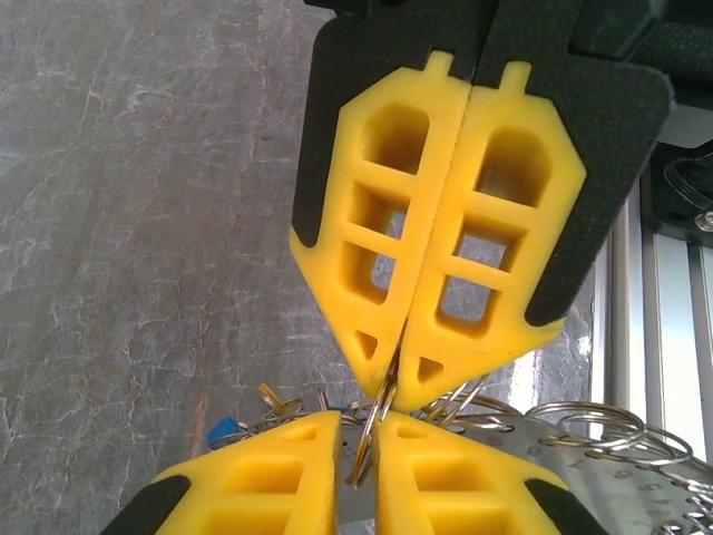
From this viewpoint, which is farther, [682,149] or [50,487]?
[682,149]

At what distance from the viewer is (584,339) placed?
249mm

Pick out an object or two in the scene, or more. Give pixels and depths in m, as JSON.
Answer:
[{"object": "keys", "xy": [224, 430], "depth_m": 0.208}]

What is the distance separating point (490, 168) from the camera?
0.251 ft

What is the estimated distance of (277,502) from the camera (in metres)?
0.059

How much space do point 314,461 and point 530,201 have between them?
0.184 feet

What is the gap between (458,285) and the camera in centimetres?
26.1

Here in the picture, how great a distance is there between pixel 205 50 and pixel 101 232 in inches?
6.89

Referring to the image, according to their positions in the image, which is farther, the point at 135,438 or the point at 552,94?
the point at 135,438

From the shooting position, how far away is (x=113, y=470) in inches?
7.87

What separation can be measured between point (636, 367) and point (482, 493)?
232 millimetres

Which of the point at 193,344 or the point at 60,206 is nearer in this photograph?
the point at 193,344

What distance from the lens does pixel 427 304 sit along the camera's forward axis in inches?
3.14

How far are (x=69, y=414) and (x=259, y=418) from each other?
9.1 cm

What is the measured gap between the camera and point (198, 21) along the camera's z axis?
359mm

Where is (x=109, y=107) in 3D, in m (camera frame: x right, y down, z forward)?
(-0.170, -0.114, 0.307)

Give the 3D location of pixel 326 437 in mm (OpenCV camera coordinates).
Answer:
(-4, 30, 78)

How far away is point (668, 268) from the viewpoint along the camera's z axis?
10.88 inches
